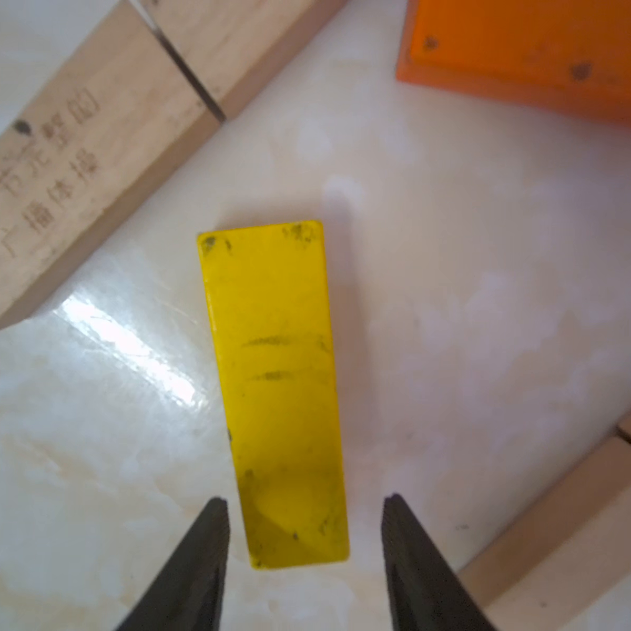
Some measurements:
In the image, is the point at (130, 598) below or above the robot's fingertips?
Below.
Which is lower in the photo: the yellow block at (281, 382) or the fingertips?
The fingertips.
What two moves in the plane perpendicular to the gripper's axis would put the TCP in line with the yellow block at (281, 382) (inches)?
0.2 inches left, 1.4 inches up.
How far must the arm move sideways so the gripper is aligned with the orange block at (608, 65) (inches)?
2.5 inches right.
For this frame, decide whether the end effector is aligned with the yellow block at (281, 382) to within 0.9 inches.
No.
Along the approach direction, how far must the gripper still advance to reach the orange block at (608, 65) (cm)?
2.6 centimetres.
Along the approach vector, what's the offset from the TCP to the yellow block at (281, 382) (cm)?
0.8 centimetres.
